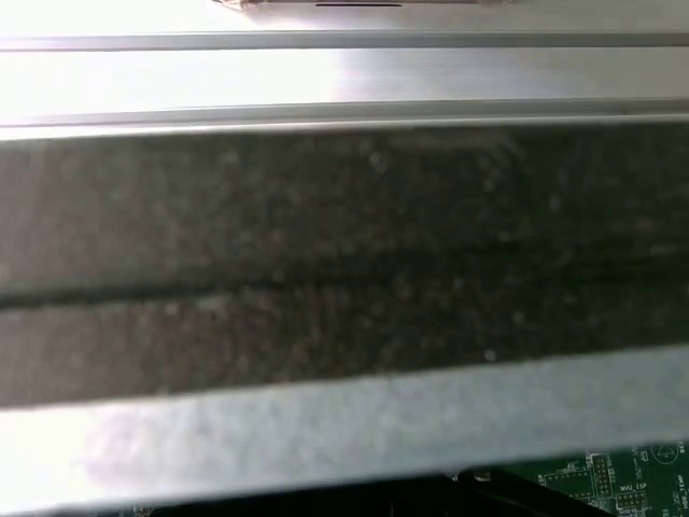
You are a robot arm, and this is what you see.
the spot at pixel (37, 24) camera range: 202 mm
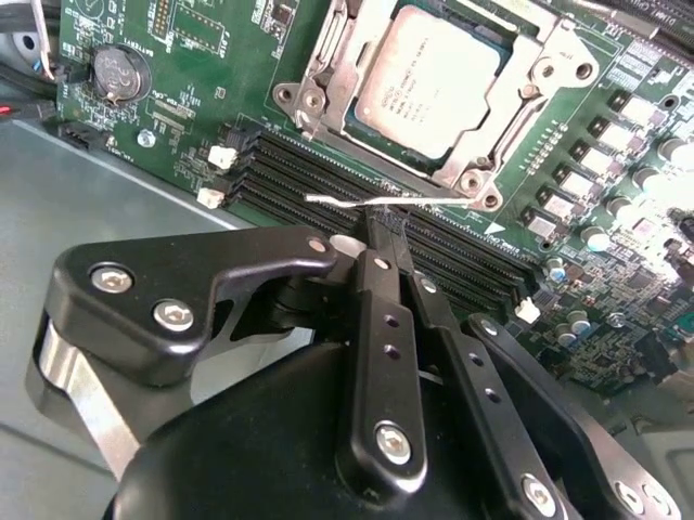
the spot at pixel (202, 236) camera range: 96 mm
